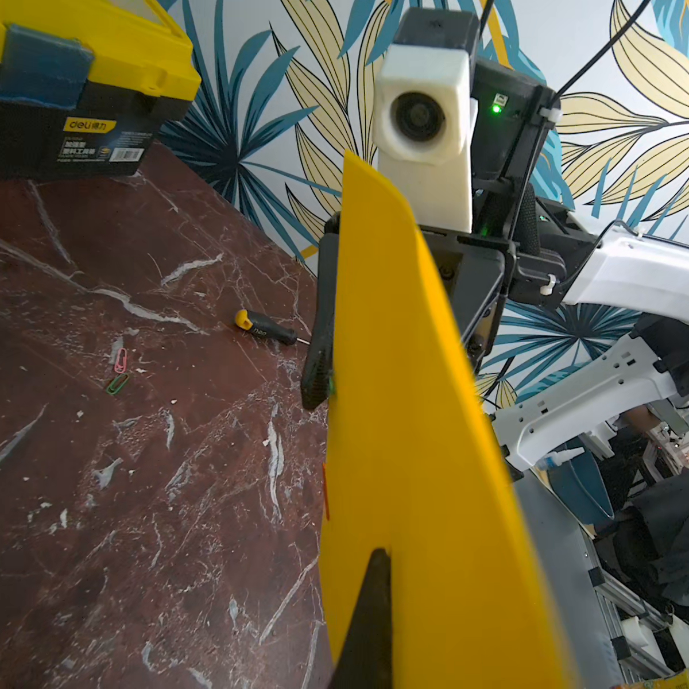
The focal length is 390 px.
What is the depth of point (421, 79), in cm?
13.5
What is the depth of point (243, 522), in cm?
35.5
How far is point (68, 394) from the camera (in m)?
0.313
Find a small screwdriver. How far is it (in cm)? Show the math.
Position in the image: (251, 321)
Edges: (236, 313), (294, 342)
Size in pixels = √((294 − 236)² + (342 − 313)²) = 65 px
Actual size ≈ 8.7 cm
Distance = focal length × actual size / size in pixels = 390 × 8.7 / 65 = 52.2 cm
